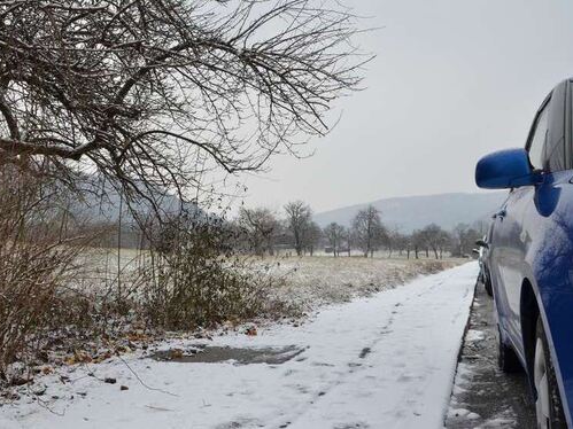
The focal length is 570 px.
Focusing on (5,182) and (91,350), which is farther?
(91,350)

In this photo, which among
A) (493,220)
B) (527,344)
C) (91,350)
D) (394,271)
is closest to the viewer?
(527,344)

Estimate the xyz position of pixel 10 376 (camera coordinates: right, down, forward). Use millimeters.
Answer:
(-2074, 1223, 4339)

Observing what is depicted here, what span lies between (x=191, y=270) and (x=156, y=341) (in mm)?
1546

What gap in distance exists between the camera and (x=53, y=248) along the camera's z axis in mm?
4681

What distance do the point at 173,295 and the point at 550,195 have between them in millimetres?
6091

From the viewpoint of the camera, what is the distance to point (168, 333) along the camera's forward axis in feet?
23.9

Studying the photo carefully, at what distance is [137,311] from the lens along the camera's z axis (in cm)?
746

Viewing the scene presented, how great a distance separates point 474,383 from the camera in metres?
4.43

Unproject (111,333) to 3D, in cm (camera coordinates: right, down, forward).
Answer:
(-204, 139, 671)

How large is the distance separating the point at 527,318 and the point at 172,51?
508 cm

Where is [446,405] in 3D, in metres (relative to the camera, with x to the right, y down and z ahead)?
(1.05, 1.26, 3.78)

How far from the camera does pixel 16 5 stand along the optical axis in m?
4.45

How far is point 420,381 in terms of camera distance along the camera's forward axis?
445 centimetres

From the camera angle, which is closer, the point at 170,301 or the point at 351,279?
the point at 170,301

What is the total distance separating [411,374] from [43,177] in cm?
365

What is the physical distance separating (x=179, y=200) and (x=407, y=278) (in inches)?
604

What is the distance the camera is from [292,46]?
721 centimetres

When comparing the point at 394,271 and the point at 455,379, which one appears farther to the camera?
the point at 394,271

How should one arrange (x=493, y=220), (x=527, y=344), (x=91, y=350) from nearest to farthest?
(x=527, y=344) < (x=493, y=220) < (x=91, y=350)

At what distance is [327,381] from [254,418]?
109cm

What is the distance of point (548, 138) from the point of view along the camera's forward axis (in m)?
2.90

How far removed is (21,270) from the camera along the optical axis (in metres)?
4.37
